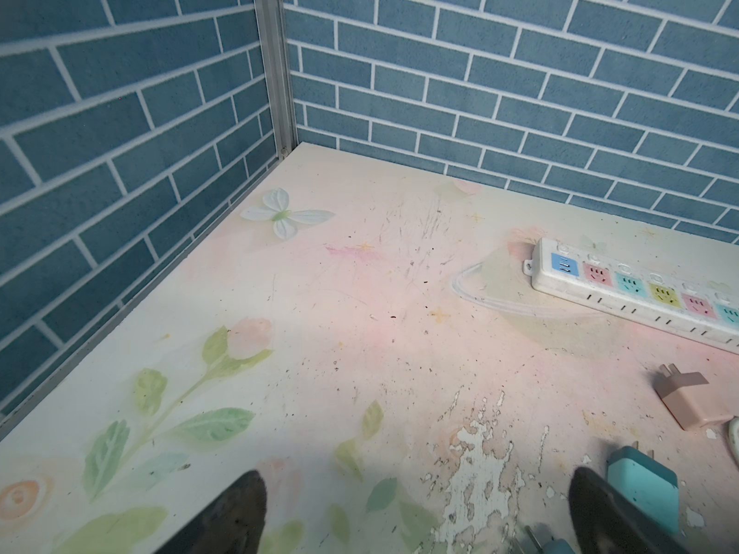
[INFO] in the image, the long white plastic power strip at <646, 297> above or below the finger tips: Above.
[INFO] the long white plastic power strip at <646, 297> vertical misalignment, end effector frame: Down 0.081 meters.
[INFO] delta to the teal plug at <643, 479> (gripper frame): Right 0.171 meters, down 0.132 meters, forward 0.087 meters.
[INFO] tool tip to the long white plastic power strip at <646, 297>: 0.396 meters.
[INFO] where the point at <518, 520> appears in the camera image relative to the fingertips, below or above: Below.
